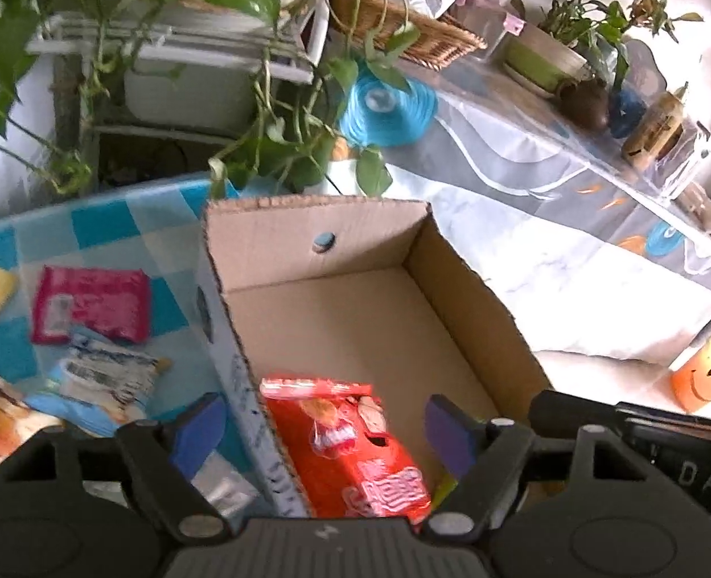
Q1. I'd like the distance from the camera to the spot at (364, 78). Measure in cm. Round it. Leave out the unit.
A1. 37

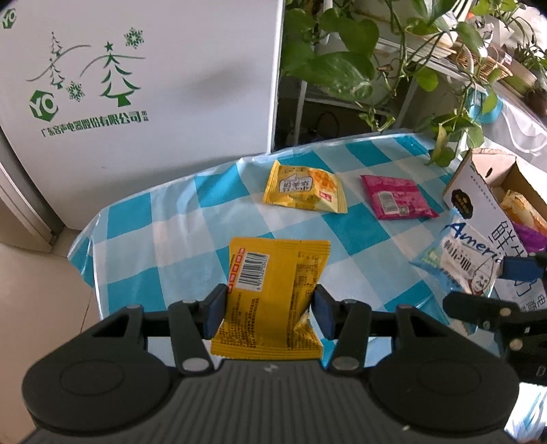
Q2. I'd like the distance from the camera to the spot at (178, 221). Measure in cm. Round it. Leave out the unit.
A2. 25

